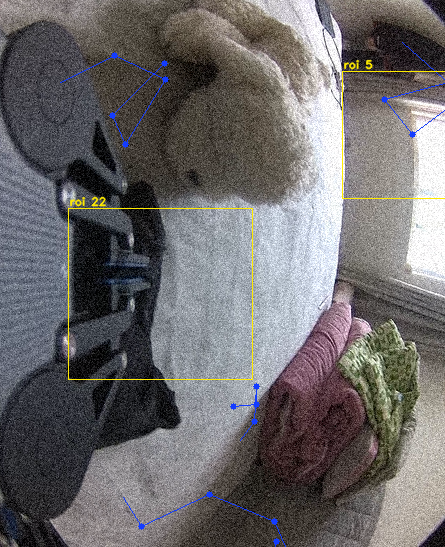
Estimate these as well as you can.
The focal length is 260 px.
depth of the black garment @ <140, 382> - 8.7 inches
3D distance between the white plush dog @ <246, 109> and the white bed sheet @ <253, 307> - 12.7 inches
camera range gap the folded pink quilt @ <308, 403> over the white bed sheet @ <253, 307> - 7.4 inches
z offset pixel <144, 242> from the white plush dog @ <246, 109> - 1.5 inches
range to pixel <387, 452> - 19.6 inches
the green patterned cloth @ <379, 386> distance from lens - 23.0 inches
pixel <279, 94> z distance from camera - 6.0 inches
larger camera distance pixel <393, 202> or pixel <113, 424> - Pixel <393, 202>
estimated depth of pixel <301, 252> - 22.8 inches
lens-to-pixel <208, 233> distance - 11.2 inches
